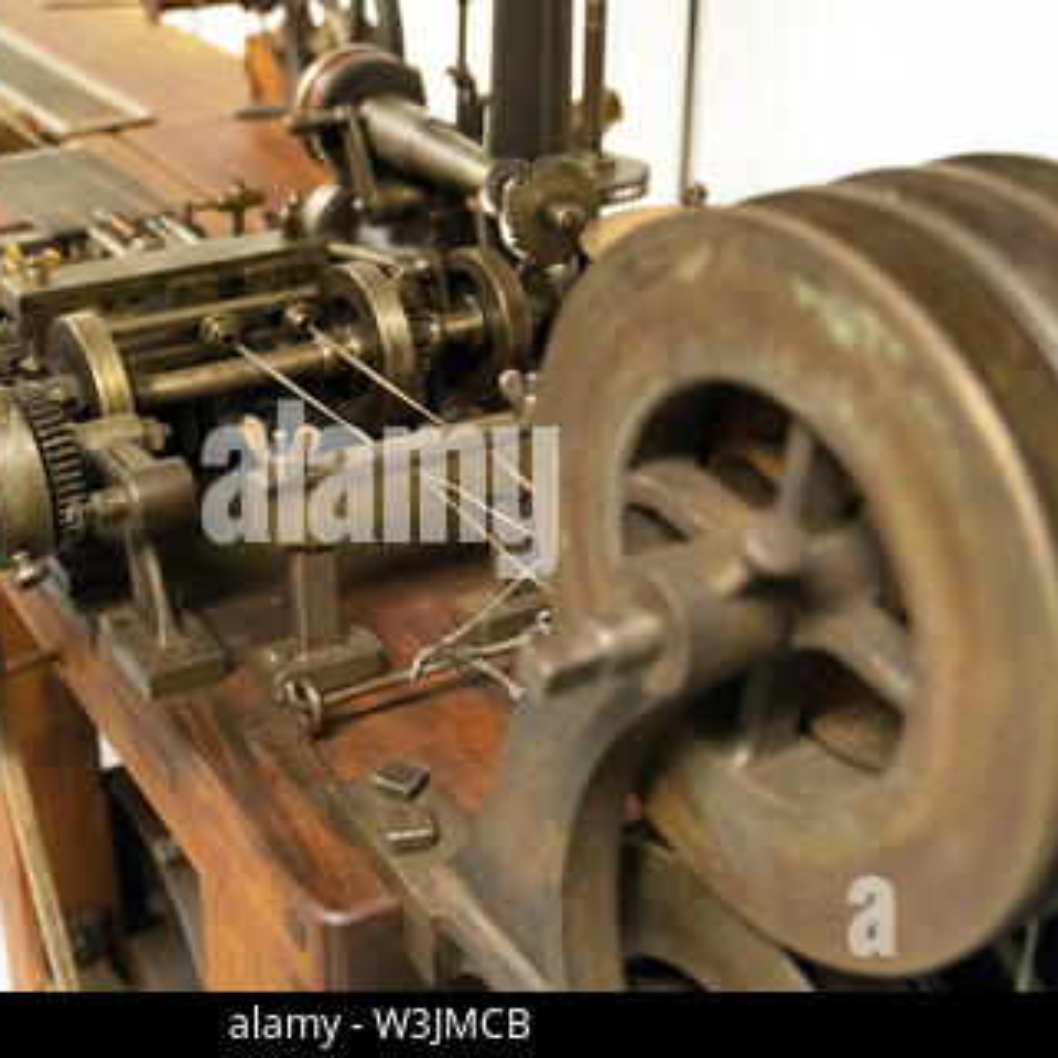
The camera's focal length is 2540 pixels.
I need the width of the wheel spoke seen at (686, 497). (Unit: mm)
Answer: 21 mm.
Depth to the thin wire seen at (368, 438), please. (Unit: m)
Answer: 1.09 m.
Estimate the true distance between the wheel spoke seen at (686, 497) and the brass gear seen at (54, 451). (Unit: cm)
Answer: 33 cm.
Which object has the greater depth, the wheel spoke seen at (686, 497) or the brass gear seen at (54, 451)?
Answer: The brass gear.
